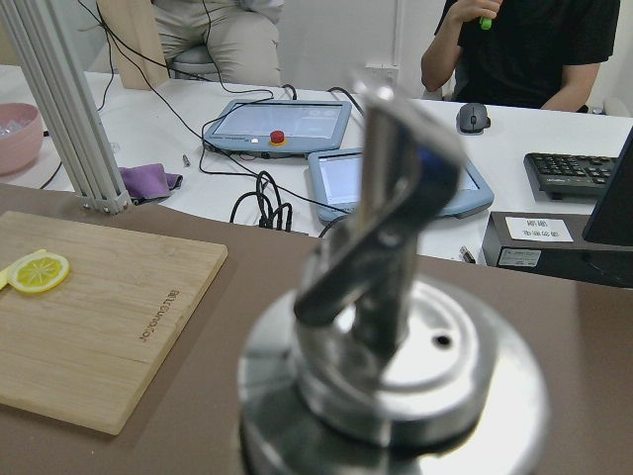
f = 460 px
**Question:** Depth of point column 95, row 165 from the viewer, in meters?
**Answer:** 0.59 meters.

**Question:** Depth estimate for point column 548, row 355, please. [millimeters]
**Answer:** 437 millimeters.

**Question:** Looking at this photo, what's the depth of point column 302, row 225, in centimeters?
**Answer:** 75 centimeters.

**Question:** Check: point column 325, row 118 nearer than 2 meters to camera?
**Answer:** Yes.

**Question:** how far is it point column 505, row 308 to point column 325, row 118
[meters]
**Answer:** 0.65 meters.

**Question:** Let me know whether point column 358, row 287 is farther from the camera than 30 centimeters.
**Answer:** No.

